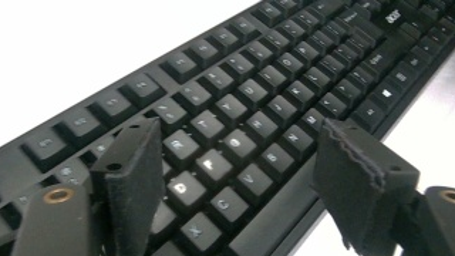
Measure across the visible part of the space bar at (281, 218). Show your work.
Physical size: about 1.6 cm
Endpoints: (266, 205), (292, 227)
Size in the image = sqrt((292 - 266)^2 + (227 - 205)^2) = 34 px
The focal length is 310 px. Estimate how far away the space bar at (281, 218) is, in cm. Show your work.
Distance = focal length * physical size / size in the image = 310 * 1.6 / 34 = 14.6 cm
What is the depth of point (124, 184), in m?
0.08
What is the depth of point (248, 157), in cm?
15.9
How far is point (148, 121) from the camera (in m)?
0.10
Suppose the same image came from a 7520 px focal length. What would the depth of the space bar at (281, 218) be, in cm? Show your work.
Distance = focal length * physical size / size in the image = 7520 * 1.6 / 34 = 353.9 cm
